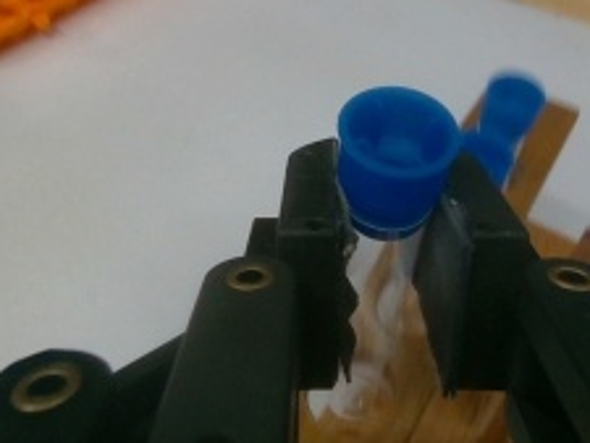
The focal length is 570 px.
The longest measurement of the blue cap located at (397, 127) is around 23 mm.
The blue cap located at (397, 127) measures 16 mm across.
The estimated depth of the blue cap located at (397, 127) from the camera is 89 mm.
